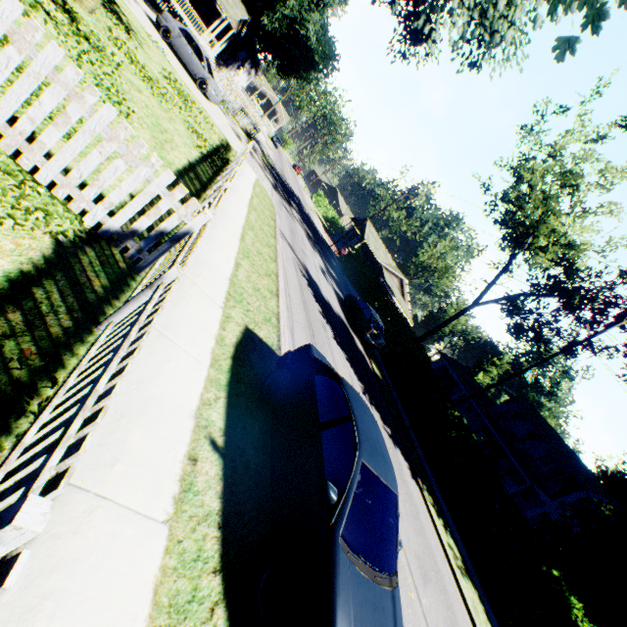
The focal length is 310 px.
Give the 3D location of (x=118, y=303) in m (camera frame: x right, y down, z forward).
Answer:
(-2.62, -0.14, 4.20)

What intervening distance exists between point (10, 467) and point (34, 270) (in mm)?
2182

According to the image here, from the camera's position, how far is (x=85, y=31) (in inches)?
338

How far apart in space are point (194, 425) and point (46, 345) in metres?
1.84

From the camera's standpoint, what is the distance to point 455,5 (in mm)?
9680

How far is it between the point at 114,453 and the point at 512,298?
27.3 meters

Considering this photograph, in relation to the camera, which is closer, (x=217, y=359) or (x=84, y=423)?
(x=84, y=423)

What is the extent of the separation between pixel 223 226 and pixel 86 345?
21.3ft

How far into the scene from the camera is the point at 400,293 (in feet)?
178

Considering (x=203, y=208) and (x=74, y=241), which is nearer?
(x=74, y=241)

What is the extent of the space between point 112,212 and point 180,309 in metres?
1.98

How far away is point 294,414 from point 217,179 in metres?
10.3

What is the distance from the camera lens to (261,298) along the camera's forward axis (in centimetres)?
861

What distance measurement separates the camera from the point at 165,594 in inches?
106

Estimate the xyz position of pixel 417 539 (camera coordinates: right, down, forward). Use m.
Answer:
(3.00, 6.49, 9.01)

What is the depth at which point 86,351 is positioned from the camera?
3.43 metres

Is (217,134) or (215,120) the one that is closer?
(217,134)

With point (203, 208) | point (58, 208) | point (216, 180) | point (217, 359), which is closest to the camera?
point (58, 208)

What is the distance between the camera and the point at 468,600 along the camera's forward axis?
9578mm

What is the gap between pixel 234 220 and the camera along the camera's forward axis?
10516mm

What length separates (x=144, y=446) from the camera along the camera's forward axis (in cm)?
329

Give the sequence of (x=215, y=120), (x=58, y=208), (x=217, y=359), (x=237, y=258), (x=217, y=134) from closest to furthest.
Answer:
(x=58, y=208), (x=217, y=359), (x=237, y=258), (x=217, y=134), (x=215, y=120)

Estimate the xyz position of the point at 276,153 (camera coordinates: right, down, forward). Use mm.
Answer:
(-6313, -27527, 53875)
